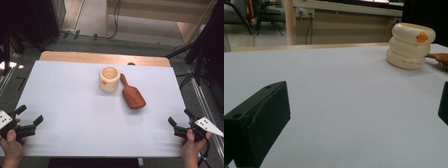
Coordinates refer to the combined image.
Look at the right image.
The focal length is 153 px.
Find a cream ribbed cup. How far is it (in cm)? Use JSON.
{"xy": [410, 45], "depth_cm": 36.0}
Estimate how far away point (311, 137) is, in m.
0.180
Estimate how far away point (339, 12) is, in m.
1.567
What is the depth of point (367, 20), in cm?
172.0
